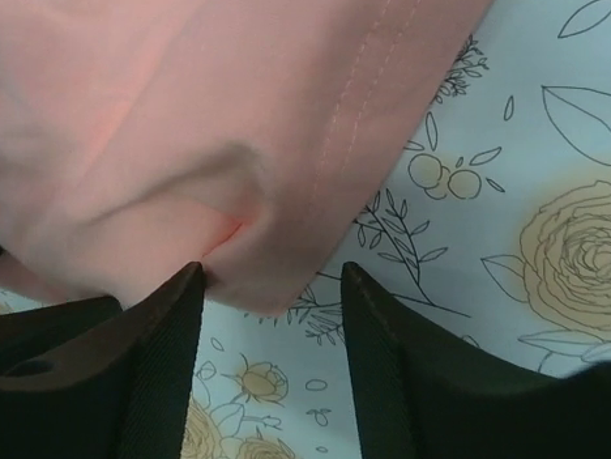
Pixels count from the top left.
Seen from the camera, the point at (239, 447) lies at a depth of 20.4 cm.
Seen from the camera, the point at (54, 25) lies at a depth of 15.8 cm.
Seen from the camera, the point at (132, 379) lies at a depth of 7.9 cm.
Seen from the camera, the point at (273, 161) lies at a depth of 13.4 cm.
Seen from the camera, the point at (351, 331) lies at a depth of 13.2 cm.
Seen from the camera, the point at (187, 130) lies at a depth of 13.9 cm.
